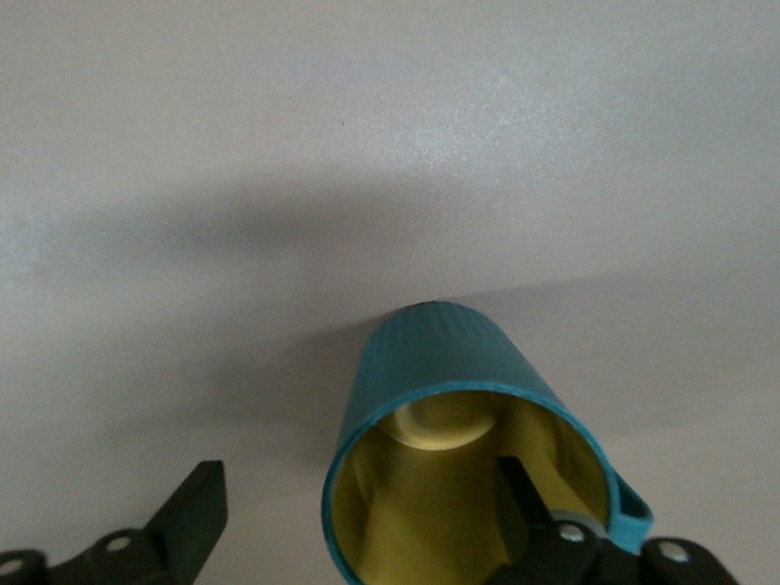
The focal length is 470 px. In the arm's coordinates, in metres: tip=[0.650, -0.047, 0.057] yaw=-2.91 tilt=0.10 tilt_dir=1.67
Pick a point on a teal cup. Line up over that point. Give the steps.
Teal cup: at (429, 506)
Where the gripper would land: (370, 394)
Gap right in the image ≈ 0.025 m
Gap up in the image ≈ -0.029 m
Image right, in the arm's axes = (cos(yaw), sin(yaw)) = (cos(-2.91), sin(-2.91)) = (-0.973, -0.230)
Image up, in the arm's axes = (-sin(yaw), cos(yaw)) = (0.230, -0.973)
Move = gap right * image right + gap up * image up = 0.025 * (-0.973, -0.230) + (-0.029) * (0.230, -0.973) = (-0.031, 0.022) m
Target = tip + move = (0.650, -0.047) + (-0.031, 0.022) = (0.619, -0.025) m
Distance to move = sqrt((-0.031)^2 + 0.022^2) = 0.038 m
Lined up already (within 0.02 m)? 0.038 >= 0.02, so no
